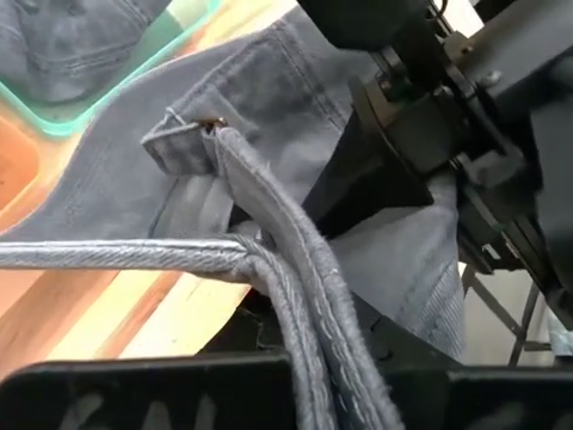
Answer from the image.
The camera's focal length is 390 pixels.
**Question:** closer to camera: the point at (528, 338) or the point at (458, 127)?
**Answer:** The point at (458, 127).

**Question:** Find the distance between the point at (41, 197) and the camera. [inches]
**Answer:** About 11.8 inches.

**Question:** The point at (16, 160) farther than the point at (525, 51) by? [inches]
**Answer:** About 7.1 inches.

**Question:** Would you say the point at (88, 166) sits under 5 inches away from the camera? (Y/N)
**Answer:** N.

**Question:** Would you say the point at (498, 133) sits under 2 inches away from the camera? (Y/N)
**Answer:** N.

